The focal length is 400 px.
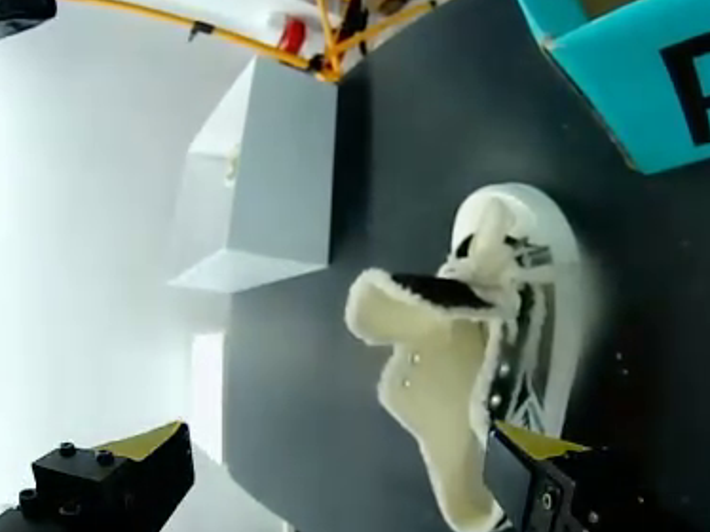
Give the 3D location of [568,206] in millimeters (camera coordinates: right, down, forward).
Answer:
(160, -47, 270)

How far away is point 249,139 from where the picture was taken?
1.586ft

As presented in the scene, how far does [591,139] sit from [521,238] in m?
0.108

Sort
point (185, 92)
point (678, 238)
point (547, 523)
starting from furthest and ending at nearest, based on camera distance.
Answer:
point (185, 92) > point (678, 238) > point (547, 523)

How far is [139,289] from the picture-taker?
1461mm

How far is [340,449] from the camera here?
1.462 feet

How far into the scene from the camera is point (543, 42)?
5.19 inches

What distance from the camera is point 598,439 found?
21.8cm

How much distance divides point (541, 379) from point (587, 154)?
0.552ft

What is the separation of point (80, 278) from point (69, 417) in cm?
55.9

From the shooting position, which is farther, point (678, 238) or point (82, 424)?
point (82, 424)

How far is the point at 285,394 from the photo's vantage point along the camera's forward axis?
22.52 inches

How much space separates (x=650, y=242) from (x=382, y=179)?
309 mm

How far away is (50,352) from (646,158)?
1736mm

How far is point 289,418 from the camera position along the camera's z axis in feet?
1.815

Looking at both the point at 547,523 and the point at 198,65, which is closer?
the point at 547,523

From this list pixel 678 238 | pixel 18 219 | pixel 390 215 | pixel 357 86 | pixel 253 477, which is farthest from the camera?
pixel 18 219

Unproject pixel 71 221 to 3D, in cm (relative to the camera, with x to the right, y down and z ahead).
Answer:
(-112.9, -19.6, 131.0)

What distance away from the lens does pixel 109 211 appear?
1412 mm

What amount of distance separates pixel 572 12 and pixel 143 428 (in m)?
1.764

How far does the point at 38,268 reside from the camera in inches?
47.71

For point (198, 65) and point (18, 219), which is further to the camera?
point (198, 65)

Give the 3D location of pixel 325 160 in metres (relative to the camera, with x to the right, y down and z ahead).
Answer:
(-0.041, -0.150, 0.555)
